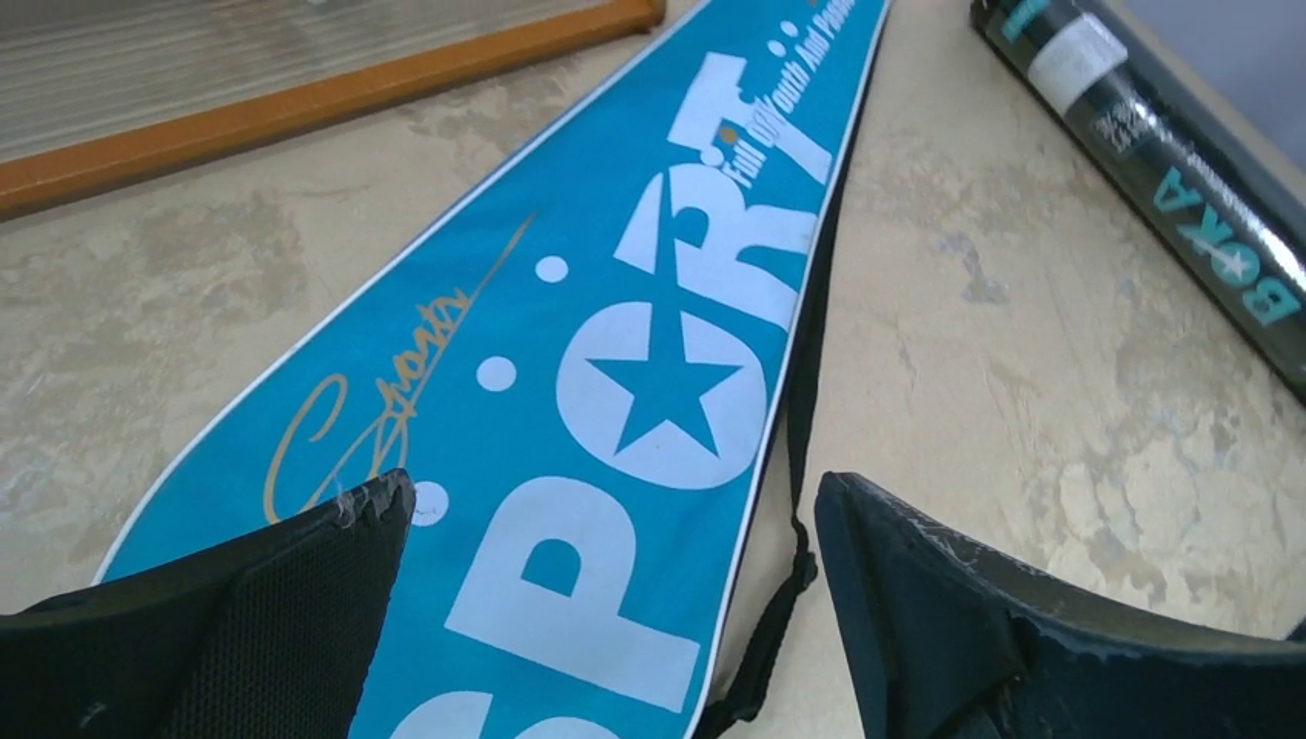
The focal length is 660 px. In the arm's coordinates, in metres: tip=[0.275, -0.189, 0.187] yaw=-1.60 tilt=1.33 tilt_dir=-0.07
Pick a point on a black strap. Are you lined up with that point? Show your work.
Black strap: at (741, 701)
Where the gripper would land if lowered straight down: (586, 599)
Offset right in the picture ~ 0.068 m
Offset up in the picture ~ -0.037 m
Picture right, in the arm's axes = (cos(yaw), sin(yaw)) = (cos(-1.60), sin(-1.60)) = (-0.029, -1.000)
Picture up, in the arm's axes = (-sin(yaw), cos(yaw)) = (1.000, -0.029)
Move = offset right * picture right + offset up * picture up = 0.068 * (-0.029, -1.000) + (-0.037) * (1.000, -0.029) = (-0.039, -0.067) m
Goal = tip + move = (0.275, -0.189) + (-0.039, -0.067) = (0.236, -0.256) m
Distance to move = sqrt((-0.039)**2 + (-0.067)**2) = 0.078 m
Lined up (within 0.02 m)? 0.078 >= 0.02, so no
